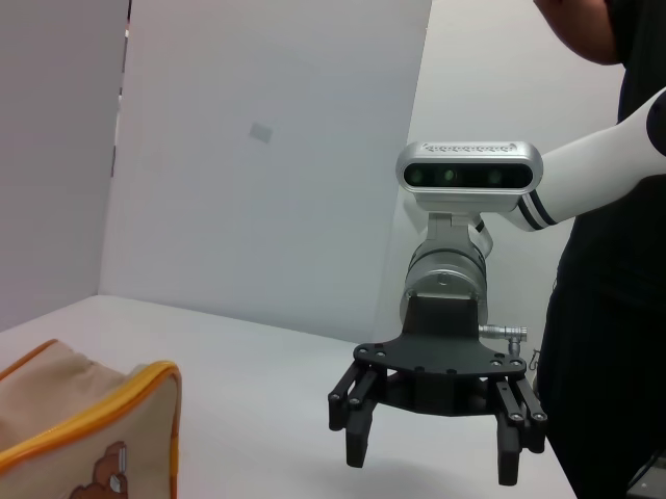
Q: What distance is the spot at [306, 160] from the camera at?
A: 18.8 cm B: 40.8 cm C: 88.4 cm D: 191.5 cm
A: C
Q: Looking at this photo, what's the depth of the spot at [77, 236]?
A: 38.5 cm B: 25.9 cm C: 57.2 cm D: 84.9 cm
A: D
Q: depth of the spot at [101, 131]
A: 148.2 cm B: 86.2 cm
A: B
